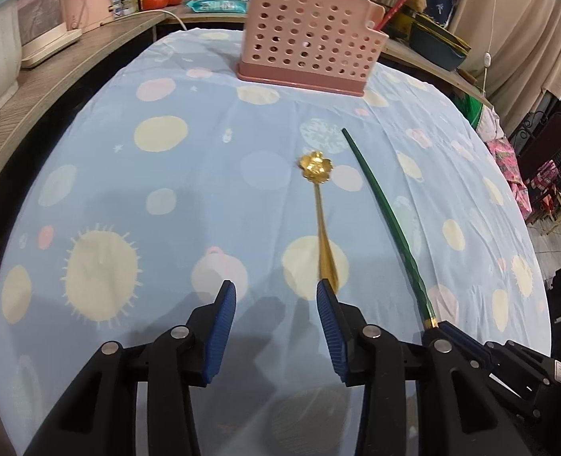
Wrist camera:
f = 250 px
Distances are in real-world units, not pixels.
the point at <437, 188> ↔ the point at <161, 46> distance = 46.7 cm.
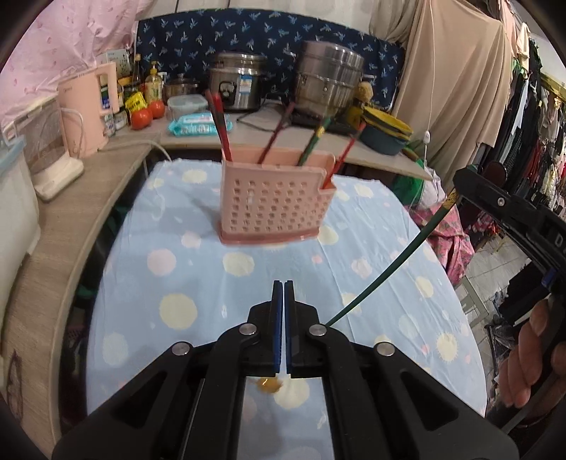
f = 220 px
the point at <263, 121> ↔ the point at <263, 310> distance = 80.4 cm.
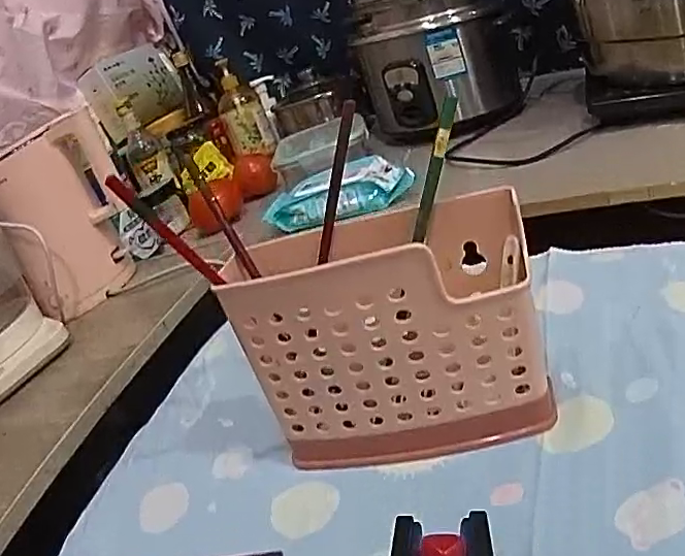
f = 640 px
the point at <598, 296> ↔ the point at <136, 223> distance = 70.5 cm.
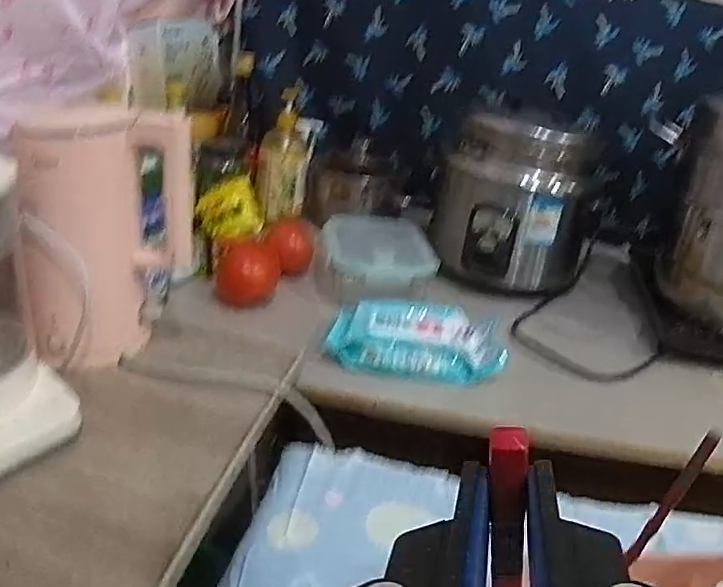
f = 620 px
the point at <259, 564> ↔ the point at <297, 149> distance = 71.8 cm.
